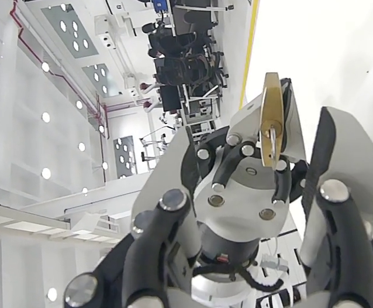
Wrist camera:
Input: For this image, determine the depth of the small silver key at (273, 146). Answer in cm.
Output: approximately 15.5 centimeters
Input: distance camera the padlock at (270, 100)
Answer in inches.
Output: approximately 6.0 inches
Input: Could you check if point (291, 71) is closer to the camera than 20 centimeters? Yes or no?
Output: no
